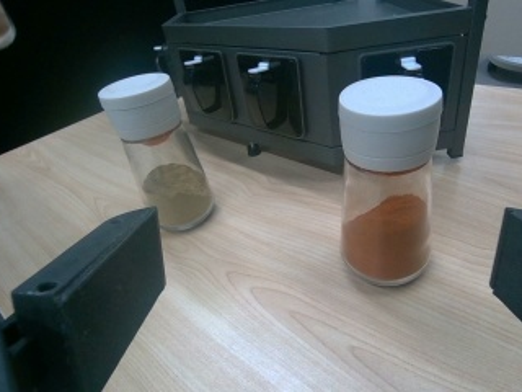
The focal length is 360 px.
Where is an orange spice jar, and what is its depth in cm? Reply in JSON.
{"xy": [390, 105], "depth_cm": 19.5}
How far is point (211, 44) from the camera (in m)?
0.402
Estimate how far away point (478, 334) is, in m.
0.227
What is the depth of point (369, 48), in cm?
31.2
